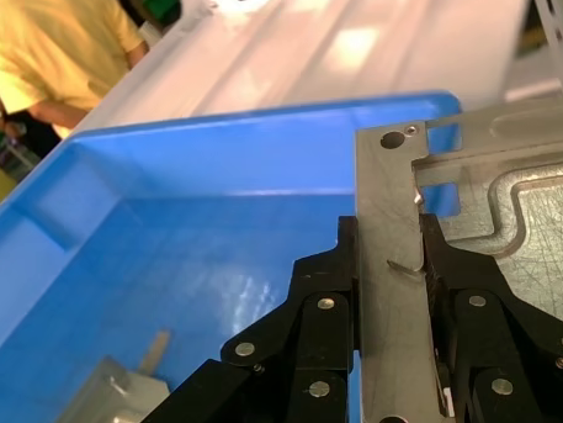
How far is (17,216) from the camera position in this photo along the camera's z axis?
48.7cm

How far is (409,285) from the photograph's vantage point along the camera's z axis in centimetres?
14.2

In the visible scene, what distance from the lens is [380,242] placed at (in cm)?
15.5

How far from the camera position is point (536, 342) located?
0.101 metres

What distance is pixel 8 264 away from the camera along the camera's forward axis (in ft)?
1.572

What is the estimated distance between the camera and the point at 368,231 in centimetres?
15.9
